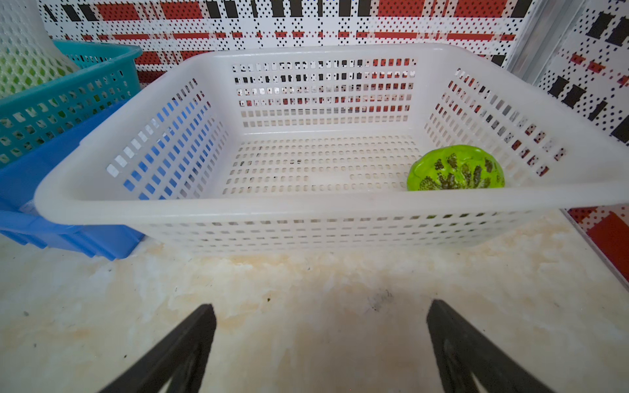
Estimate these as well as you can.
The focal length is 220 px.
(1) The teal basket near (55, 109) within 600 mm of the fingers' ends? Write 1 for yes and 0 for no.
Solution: 1
